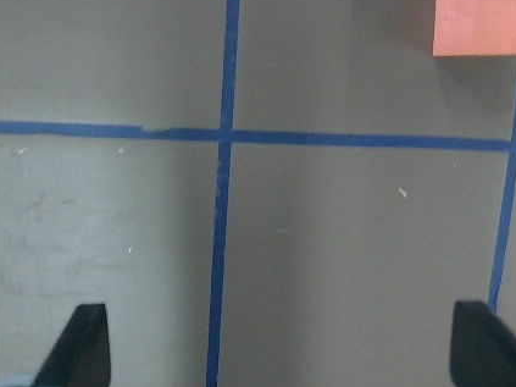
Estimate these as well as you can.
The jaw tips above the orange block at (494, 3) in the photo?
No.

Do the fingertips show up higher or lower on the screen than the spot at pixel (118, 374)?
In the image, the fingertips appear higher than the spot at pixel (118, 374).

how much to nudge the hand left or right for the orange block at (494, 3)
The lateral offset of the orange block at (494, 3) from the gripper fingertips is 15.6 centimetres to the right.

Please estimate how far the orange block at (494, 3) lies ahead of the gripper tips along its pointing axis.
To be level with the orange block at (494, 3), the gripper must still advance 25.6 centimetres.

